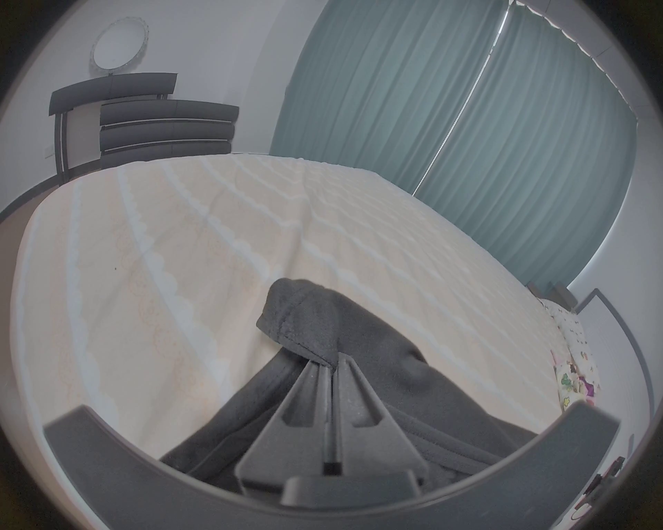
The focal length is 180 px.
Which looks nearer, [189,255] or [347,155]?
[189,255]

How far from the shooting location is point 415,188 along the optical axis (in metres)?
1.278

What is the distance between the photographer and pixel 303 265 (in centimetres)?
18.1

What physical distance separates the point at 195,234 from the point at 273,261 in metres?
0.086

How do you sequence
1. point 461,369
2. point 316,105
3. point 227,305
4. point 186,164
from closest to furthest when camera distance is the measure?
point 227,305 → point 461,369 → point 186,164 → point 316,105

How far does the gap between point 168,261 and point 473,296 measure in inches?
18.01

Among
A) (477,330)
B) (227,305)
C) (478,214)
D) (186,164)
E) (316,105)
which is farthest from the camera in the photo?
(316,105)

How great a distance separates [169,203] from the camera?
6.56 inches

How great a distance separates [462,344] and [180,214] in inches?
14.62

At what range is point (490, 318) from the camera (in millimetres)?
266

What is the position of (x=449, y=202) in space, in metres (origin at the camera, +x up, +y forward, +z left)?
(0.487, 1.192, -0.921)

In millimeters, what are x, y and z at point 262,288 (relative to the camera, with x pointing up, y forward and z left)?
(-19, 140, 55)

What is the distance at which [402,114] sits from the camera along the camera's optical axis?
3.458ft

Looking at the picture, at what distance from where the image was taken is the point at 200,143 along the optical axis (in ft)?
3.829

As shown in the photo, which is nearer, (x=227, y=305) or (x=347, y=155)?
(x=227, y=305)

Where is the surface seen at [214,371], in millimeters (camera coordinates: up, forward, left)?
(-62, 84, 67)

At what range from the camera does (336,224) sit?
0.279m

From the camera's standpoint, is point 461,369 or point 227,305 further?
point 461,369

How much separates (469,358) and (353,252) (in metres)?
0.202

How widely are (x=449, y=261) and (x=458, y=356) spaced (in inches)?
10.75

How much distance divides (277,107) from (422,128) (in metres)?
1.436

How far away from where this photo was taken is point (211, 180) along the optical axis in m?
0.243

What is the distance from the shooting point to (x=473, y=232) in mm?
1179
